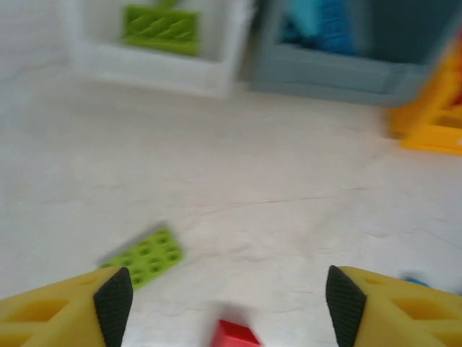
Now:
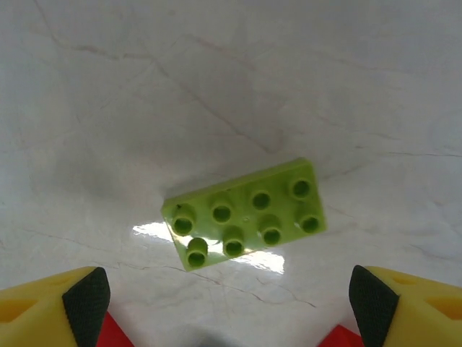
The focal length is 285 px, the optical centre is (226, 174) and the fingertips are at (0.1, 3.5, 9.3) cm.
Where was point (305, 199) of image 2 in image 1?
[164, 243]
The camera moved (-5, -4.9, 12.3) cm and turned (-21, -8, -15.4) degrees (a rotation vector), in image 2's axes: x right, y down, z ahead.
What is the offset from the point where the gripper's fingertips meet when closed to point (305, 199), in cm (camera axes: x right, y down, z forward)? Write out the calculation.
Match in image 1: (164, 243)
Lens distortion: small
Corrected for the turn = (164, 243) rotated by (21, 8, 15.4) degrees = (204, 125)
Disparity in x = 204 − 305 = -101 px
Pixels from centre = 204 − 226 = -22 px
Depth = (focal length × move right − pixels from centre × move ahead) ÷ disparity = (285 × (-5) − (-22) × 12.3) ÷ (-101) = (-1425 − (-270.6)) ÷ (-101) = -1154.4 ÷ (-101) = 11.4 cm
Right of the camera = (x − centre x) × depth ÷ focal length = (305 − 226) × 11.4 ÷ 285 = 3.2 cm
Down from the camera = (y − centre y) × depth ÷ focal length = (199 − 174) × 11.4 ÷ 285 = 1.0 cm
Offset = (right, down, depth) − fingertips = (3.2, 1.0, 11.4) − (0.1, 3.5, 9.3) = (3.1, -2.5, 2.1) cm
Between the fingers? no
